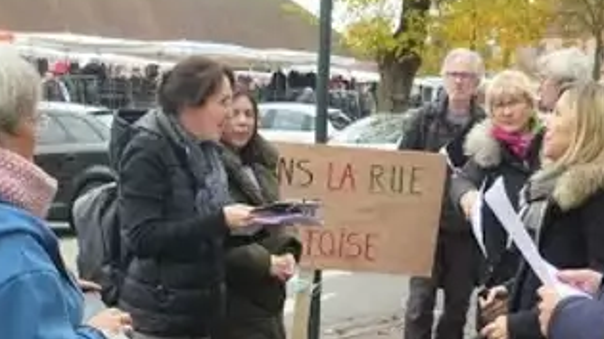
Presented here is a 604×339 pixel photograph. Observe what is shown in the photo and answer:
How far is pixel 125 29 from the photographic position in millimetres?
69166

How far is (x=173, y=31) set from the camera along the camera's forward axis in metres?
70.4

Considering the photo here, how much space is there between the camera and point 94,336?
2167mm

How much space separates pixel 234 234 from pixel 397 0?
14443mm

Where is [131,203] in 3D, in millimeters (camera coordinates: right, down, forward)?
(-541, 109, 3242)

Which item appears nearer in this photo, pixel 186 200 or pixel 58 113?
pixel 186 200

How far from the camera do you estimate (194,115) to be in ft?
11.0

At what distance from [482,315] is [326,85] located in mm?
1674

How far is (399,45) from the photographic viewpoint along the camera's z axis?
1743 cm

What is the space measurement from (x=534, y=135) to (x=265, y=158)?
1.23 metres

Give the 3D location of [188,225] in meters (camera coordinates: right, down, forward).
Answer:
(-0.36, 0.17, 3.22)

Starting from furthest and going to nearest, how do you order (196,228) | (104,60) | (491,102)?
1. (104,60)
2. (491,102)
3. (196,228)

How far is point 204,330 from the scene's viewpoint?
11.1ft

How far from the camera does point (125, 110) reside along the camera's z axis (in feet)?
11.7

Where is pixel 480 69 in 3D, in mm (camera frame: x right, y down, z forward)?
(891, -499, 5178)

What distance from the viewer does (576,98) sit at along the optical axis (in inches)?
125

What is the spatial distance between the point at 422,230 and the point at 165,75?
1830mm

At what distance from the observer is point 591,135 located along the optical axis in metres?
3.08

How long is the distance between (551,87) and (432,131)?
3.88 ft

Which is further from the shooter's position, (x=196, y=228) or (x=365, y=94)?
(x=365, y=94)

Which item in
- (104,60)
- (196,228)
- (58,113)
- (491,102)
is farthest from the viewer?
(104,60)

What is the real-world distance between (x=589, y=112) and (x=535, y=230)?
15.7 inches

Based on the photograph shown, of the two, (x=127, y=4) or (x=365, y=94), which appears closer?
(x=365, y=94)
